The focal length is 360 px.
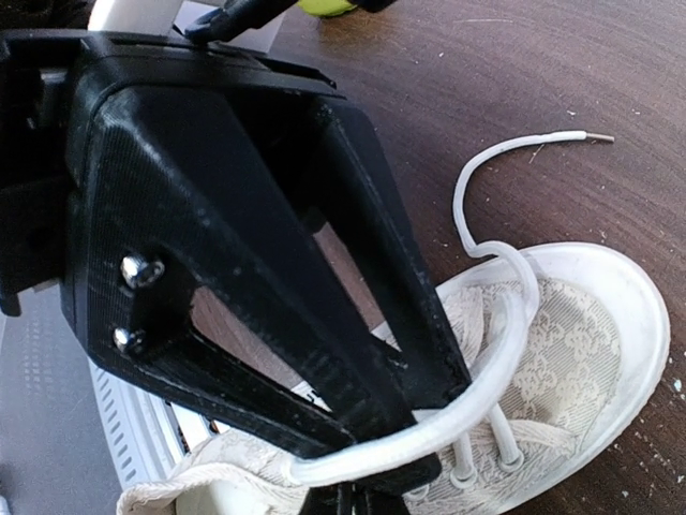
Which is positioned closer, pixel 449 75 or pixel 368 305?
pixel 368 305

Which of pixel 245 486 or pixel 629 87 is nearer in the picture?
pixel 245 486

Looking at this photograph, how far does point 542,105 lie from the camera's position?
0.204 meters

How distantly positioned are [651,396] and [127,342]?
0.195 metres

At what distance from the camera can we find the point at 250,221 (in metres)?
0.047

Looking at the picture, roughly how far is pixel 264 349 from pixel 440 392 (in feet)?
0.499

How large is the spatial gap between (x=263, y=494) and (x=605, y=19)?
15.28 inches

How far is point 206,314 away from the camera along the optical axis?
244mm

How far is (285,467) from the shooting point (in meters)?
0.101

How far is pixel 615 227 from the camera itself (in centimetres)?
15.5

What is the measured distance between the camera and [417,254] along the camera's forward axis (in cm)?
8.0

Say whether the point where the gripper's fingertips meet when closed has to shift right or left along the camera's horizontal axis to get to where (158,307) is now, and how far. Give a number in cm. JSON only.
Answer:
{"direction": "left", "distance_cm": 3.7}

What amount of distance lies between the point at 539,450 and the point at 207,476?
114 mm

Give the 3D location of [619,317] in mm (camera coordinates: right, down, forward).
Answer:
(92, 21, 99)

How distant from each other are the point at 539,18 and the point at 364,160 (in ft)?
0.958

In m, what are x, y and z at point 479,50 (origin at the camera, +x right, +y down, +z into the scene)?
(0.105, -0.164, 0.248)

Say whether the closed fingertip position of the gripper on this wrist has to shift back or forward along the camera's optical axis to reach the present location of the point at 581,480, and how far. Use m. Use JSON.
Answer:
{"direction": "forward", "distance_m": 0.024}

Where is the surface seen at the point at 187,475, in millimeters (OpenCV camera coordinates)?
(-62, 84, 112)

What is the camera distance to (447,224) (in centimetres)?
19.8

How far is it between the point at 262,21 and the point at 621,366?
0.141 metres

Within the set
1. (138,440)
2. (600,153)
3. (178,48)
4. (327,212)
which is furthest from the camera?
(138,440)

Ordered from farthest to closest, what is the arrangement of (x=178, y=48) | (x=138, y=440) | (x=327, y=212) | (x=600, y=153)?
(x=138, y=440), (x=600, y=153), (x=327, y=212), (x=178, y=48)

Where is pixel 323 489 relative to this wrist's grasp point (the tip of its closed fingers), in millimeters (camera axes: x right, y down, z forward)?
(-7, -6, -28)

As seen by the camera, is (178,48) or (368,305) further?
(368,305)

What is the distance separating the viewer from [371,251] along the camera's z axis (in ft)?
0.269

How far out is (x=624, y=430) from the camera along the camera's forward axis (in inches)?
4.58

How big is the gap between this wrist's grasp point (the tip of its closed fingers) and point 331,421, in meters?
0.034
